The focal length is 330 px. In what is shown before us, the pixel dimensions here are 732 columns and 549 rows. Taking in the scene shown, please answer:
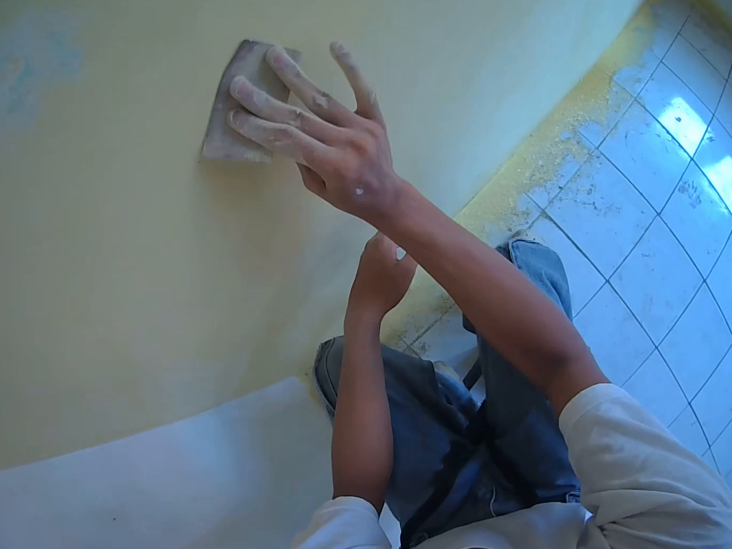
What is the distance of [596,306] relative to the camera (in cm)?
79.8

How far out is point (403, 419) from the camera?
0.429 m

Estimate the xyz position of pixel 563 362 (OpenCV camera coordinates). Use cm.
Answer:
(18.4, 8.2, 25.5)

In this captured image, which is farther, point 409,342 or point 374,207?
point 409,342

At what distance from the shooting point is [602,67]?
73.9 centimetres

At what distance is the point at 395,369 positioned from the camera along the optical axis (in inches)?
18.08

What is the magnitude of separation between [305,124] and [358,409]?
0.321 m

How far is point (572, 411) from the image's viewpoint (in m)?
0.222

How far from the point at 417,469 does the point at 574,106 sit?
3.667 ft

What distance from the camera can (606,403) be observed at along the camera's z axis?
199 mm

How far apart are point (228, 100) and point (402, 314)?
90.5 centimetres

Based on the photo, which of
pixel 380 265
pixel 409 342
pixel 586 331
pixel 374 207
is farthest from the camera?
pixel 409 342

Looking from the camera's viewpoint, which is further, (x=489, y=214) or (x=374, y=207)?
(x=489, y=214)

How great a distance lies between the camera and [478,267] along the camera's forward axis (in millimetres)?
300

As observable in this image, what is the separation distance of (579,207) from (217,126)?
39.02 inches

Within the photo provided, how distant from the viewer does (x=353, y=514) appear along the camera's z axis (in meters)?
0.304

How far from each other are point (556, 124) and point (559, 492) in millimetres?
1012

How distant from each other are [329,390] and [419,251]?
9.92 inches

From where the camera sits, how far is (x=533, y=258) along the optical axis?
1.267 ft

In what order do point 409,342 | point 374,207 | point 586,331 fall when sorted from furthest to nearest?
point 409,342 → point 586,331 → point 374,207

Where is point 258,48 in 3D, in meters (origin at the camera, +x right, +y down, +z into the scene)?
(-0.078, -0.166, 0.188)

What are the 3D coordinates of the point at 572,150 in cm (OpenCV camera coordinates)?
(65.4, -39.2, 82.9)

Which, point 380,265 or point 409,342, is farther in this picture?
point 409,342
